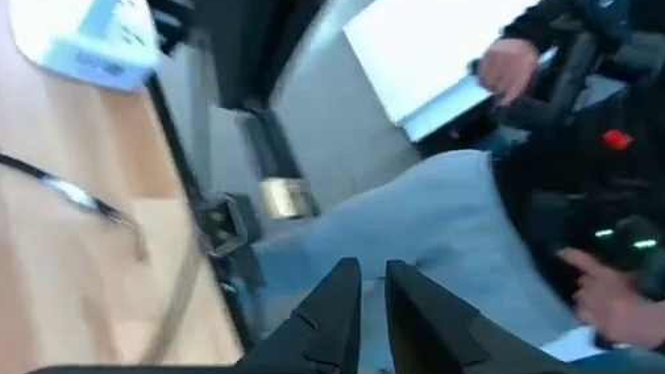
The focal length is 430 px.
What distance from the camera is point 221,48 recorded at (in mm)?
125

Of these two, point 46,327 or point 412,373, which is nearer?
point 412,373

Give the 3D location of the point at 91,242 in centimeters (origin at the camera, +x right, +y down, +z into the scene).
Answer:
(-17.6, 4.1, 30.9)

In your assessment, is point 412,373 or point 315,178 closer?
point 412,373

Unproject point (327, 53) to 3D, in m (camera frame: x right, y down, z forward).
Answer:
(-0.037, -0.922, 2.976)

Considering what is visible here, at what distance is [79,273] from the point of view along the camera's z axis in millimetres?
292

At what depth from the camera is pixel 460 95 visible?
3.184 meters

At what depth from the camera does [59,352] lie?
0.853 feet

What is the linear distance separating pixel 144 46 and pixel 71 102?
0.266 feet

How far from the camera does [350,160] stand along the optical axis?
96.84 inches

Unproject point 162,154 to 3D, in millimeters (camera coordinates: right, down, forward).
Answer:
(-159, -30, 400)

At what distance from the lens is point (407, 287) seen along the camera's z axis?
0.085m

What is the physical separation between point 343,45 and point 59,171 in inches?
124.51

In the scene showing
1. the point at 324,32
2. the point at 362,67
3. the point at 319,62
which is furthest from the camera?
the point at 362,67

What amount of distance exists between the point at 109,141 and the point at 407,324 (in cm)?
35.4

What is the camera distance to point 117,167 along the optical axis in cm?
35.6

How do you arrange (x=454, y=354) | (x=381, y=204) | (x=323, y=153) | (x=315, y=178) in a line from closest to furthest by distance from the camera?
(x=454, y=354) → (x=381, y=204) → (x=315, y=178) → (x=323, y=153)

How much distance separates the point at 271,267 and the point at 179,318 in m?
0.715

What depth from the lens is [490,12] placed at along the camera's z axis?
2.845 m

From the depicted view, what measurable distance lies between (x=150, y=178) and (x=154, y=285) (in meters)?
0.099

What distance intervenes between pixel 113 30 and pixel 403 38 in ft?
10.076

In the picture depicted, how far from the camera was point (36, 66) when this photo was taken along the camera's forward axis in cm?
34.4

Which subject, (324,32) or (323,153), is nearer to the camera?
(323,153)
